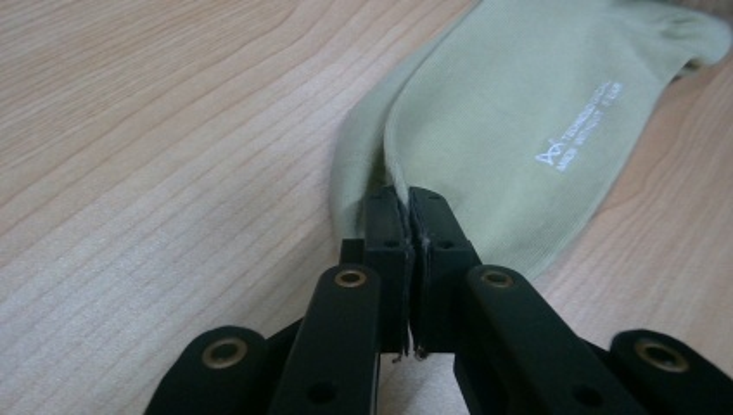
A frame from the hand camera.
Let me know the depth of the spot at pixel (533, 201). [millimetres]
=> 108 mm
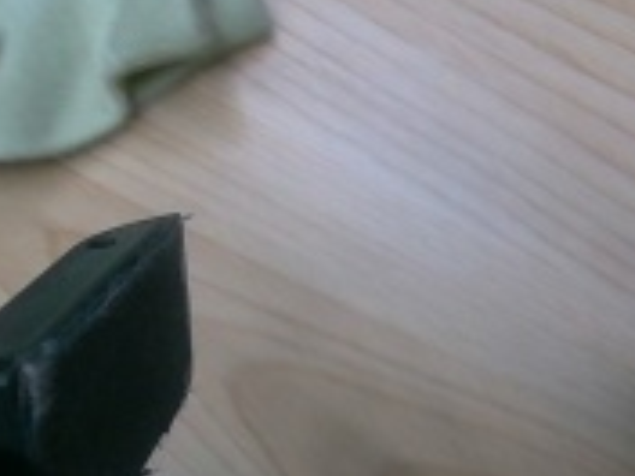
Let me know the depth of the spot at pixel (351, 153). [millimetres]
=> 146 mm
